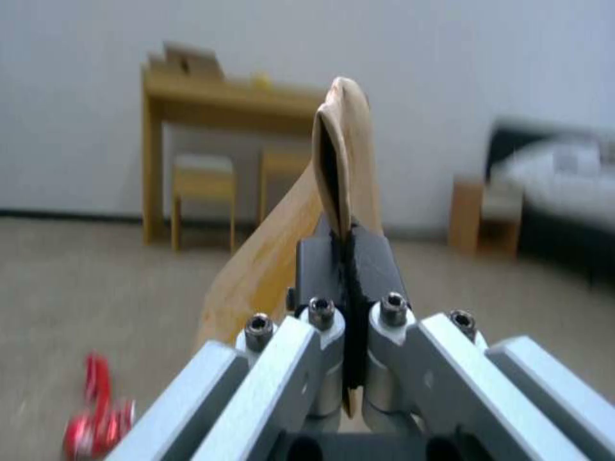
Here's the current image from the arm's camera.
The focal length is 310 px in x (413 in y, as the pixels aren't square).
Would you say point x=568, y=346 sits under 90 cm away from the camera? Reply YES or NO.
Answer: NO
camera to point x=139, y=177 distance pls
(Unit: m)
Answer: 2.164 m
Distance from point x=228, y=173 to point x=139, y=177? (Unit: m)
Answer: 0.849 m
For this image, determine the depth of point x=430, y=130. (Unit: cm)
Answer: 256.7 cm
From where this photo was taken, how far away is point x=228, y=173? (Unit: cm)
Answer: 173.6 cm
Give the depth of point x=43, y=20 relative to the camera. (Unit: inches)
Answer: 76.2 in
